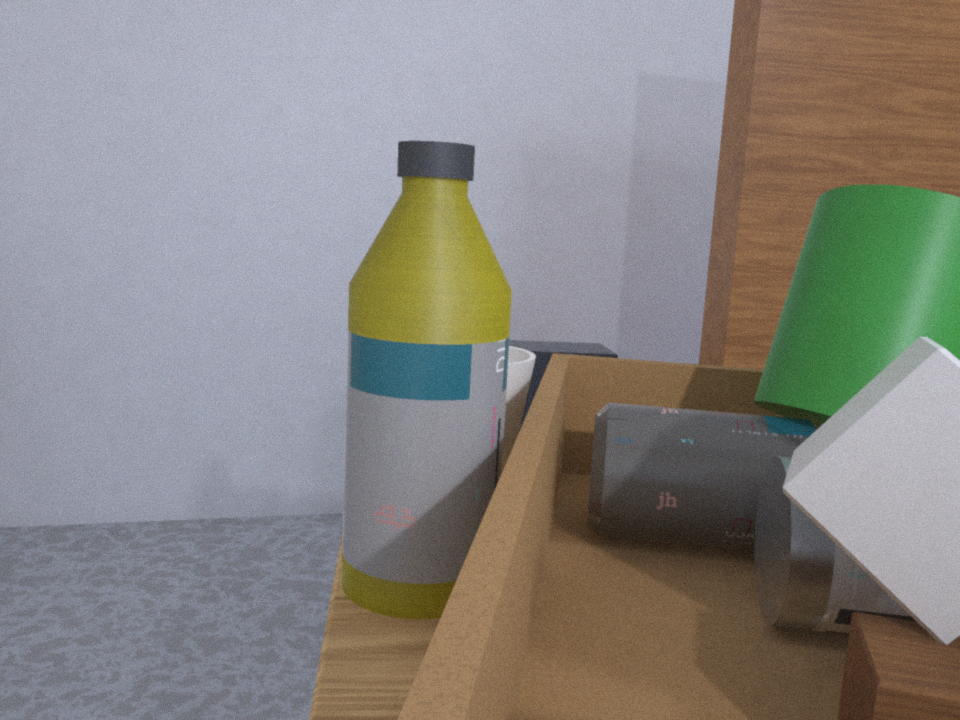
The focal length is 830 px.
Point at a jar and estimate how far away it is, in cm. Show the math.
Pixel: (684, 473)
Opposite edges: (697, 545), (708, 411)
Size in the image = √((708 - 697)² + (545 - 411)²) = 134 px
Actual size ≈ 6.2 cm
Distance from the camera = focal length · actual size / size in the image = 830 · 6.2 / 134 = 38.4 cm
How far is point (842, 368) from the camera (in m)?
0.366
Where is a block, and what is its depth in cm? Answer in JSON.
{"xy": [894, 483], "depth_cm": 23.4}
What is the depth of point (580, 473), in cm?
50.6
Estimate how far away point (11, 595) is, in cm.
219.5
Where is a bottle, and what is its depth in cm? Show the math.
Pixel: (423, 390)
Opposite edges: (413, 618), (438, 142)
Size in the image = √((438 - 413)² + (618 - 142)²) = 477 px
Actual size ≈ 18.2 cm
Distance from the camera = focal length · actual size / size in the image = 830 · 18.2 / 477 = 31.7 cm
